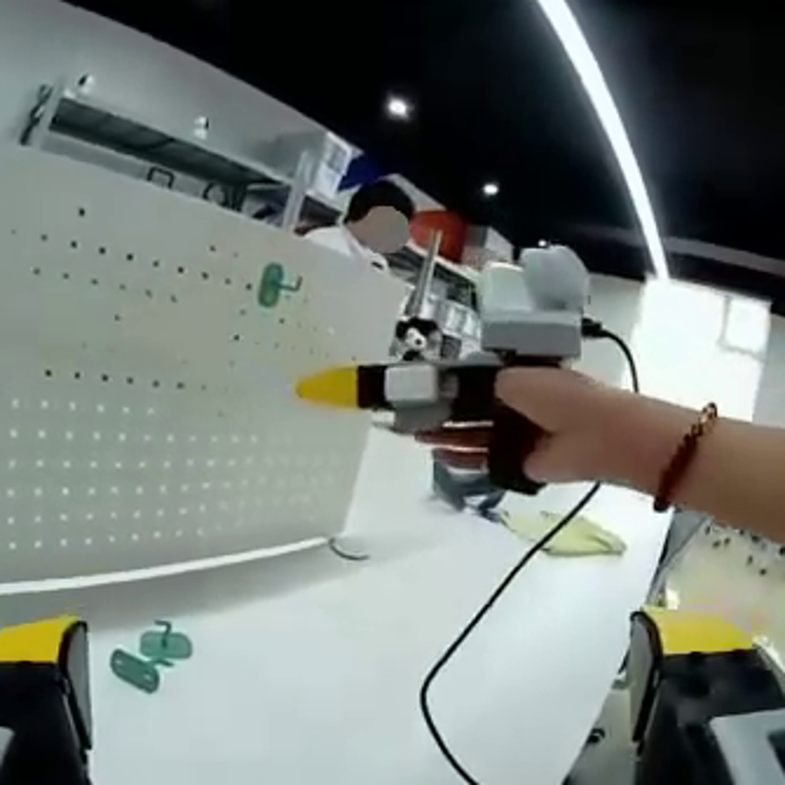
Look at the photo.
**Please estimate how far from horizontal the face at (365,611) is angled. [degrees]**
~0°

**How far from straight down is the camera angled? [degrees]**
~84°

